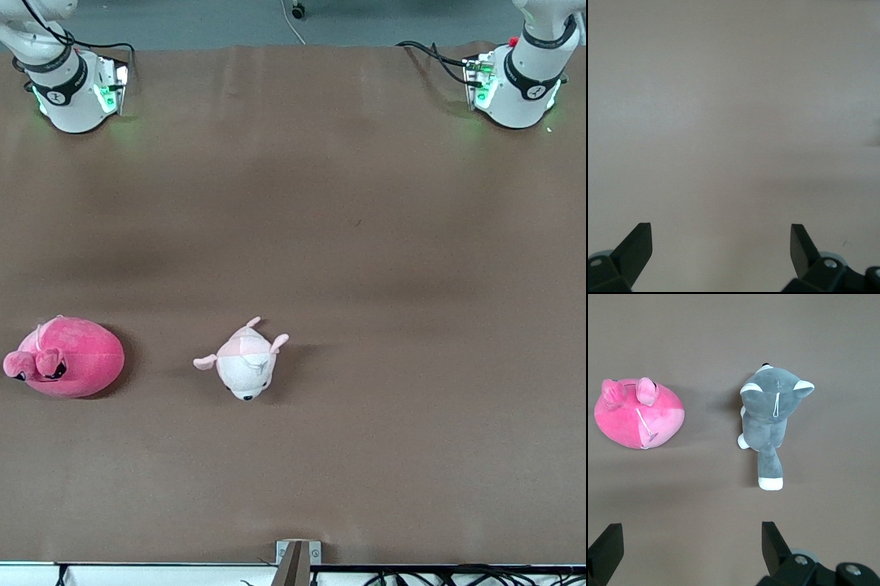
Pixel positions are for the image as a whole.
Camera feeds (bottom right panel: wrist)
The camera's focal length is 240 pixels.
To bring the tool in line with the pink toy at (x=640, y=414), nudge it left.
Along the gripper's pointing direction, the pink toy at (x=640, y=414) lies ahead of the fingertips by 29.6 cm.
